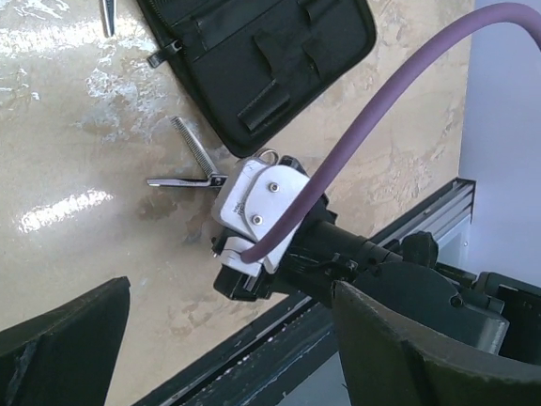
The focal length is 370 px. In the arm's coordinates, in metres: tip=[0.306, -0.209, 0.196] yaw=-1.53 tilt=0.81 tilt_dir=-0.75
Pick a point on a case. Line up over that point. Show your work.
Case: at (253, 56)
Going straight down, the gripper lands at: (96, 198)
Gap right in the picture ≈ 0.142 m
Gap up in the picture ≈ 0.112 m
Picture right, in the arm's axes = (cos(yaw), sin(yaw)) = (cos(-1.53), sin(-1.53)) = (0.041, -0.999)
Picture up, in the arm's axes = (-sin(yaw), cos(yaw)) = (0.999, 0.041)
Move = gap right × picture right + gap up × picture up = 0.142 × (0.041, -0.999) + 0.112 × (0.999, 0.041) = (0.118, -0.137) m
Target = tip + move = (0.306, -0.209) + (0.118, -0.137) = (0.424, -0.346) m
Length of the move = √(0.118² + (-0.137)²) = 0.181 m
Lined up already (within 0.02 m)? 0.181 ≥ 0.02, so no
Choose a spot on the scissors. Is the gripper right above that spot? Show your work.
Scissors: at (215, 179)
Going straight down, the gripper lands at: (96, 198)
Gap right in the picture ≈ 0.108 m
Gap up in the picture ≈ 0.005 m
Picture right, in the arm's axes = (cos(yaw), sin(yaw)) = (cos(-1.53), sin(-1.53)) = (0.041, -0.999)
Picture up, in the arm's axes = (-sin(yaw), cos(yaw)) = (0.999, 0.041)
Move = gap right × picture right + gap up × picture up = 0.108 × (0.041, -0.999) + 0.005 × (0.999, 0.041) = (0.009, -0.108) m
Target = tip + move = (0.306, -0.209) + (0.009, -0.108) = (0.315, -0.317) m
Length of the move = √(0.009² + (-0.108)²) = 0.108 m
Lined up (within 0.02 m)? 0.108 ≥ 0.02, so no
